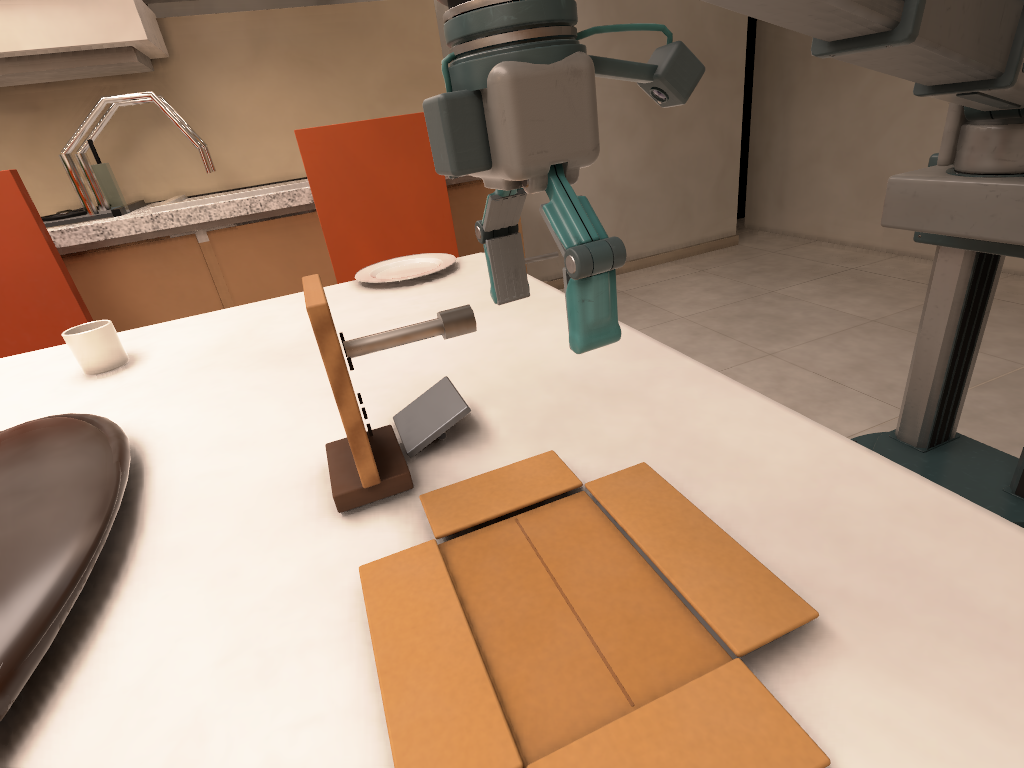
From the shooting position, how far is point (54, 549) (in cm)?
42.6

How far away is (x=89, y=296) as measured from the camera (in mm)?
2051

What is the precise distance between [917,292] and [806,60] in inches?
71.52

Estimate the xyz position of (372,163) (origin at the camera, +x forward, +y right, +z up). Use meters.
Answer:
(1.898, -0.494, 0.781)

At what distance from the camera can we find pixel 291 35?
2.416 metres

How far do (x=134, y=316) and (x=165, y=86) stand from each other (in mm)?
1039

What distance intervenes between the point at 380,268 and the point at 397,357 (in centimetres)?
57.4

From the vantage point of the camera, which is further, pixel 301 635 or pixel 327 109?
pixel 327 109

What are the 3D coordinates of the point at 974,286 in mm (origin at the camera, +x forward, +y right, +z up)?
(1070, 924, 195)

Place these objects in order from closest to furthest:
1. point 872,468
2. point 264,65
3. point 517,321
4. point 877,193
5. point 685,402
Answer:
1. point 872,468
2. point 685,402
3. point 517,321
4. point 264,65
5. point 877,193

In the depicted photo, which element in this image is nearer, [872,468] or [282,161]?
[872,468]

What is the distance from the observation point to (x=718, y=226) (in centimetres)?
387.1

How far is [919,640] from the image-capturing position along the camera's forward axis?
1.017 feet

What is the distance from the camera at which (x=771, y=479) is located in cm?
45.1

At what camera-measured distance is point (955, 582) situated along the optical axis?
0.341 m

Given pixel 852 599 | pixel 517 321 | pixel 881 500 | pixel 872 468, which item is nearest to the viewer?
pixel 852 599

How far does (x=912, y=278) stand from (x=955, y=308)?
224.8 cm

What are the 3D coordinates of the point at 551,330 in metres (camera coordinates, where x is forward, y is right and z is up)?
(0.820, 0.060, 0.082)

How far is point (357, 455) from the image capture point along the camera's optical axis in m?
0.459

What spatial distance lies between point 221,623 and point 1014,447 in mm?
2084

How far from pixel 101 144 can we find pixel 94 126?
0.231 ft

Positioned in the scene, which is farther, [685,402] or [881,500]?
[685,402]

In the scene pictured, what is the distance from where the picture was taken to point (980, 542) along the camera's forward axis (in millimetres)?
366
